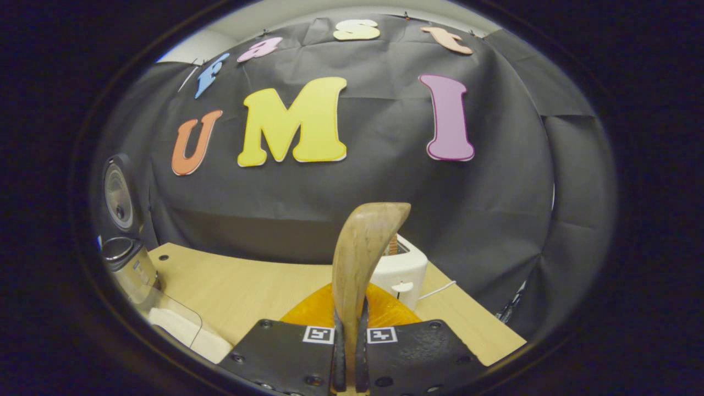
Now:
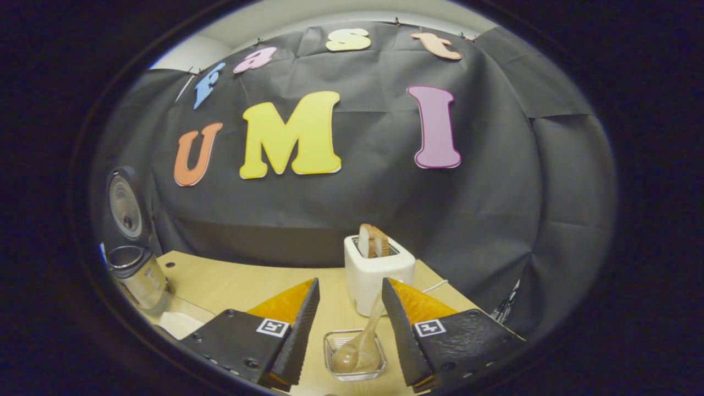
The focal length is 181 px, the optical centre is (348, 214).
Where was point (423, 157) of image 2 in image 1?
[435, 148]
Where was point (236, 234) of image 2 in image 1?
[231, 225]
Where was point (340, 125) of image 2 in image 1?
[346, 111]
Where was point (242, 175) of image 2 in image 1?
[240, 162]
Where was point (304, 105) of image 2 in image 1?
[308, 90]
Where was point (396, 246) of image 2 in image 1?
[405, 244]
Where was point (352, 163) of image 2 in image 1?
[358, 151]
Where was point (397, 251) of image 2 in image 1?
[406, 249]
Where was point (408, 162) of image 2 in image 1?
[419, 152]
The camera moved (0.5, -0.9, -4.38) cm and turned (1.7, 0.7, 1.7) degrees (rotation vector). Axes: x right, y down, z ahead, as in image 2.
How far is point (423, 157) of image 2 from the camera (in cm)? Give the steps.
Same point in image 1: (435, 148)
Lens distortion: too large to triangulate
Depth ≈ 45.2 cm
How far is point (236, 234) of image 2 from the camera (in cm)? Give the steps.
Same point in image 1: (231, 225)
Lens distortion: too large to triangulate
Depth ≈ 55.5 cm
